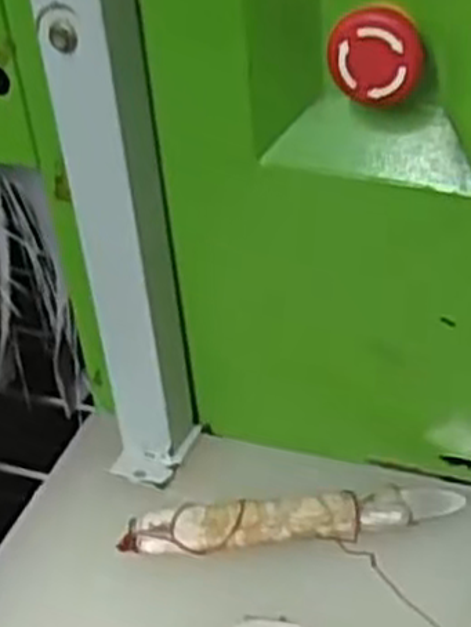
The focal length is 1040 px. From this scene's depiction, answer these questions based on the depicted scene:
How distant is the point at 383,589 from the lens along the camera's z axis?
46.8 cm

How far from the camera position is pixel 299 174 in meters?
0.461

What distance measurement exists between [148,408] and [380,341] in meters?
0.125

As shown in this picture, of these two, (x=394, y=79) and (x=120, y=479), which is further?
(x=120, y=479)

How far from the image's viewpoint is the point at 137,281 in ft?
1.593

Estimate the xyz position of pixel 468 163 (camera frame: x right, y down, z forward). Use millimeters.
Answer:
(95, -60, 430)

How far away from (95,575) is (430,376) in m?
0.188

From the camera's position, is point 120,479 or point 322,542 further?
point 120,479

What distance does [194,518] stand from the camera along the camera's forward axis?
50.4cm

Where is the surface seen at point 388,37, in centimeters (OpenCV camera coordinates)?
(5.8, -10.4, 41.1)

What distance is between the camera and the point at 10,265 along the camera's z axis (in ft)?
1.906

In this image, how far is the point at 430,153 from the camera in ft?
1.445

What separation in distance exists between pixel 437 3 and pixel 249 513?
0.797 ft

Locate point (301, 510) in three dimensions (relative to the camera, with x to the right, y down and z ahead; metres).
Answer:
(0.033, 0.097, 0.505)

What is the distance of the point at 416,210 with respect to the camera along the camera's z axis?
1.465 ft

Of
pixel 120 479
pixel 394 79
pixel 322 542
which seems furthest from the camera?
pixel 120 479

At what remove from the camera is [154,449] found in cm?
55.2

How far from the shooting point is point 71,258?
535 mm

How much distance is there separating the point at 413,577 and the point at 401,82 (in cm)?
23.4

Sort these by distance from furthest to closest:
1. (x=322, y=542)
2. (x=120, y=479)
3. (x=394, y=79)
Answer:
(x=120, y=479) → (x=322, y=542) → (x=394, y=79)

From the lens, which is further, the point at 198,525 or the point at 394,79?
the point at 198,525

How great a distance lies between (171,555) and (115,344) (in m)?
0.107

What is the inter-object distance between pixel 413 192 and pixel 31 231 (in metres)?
0.224
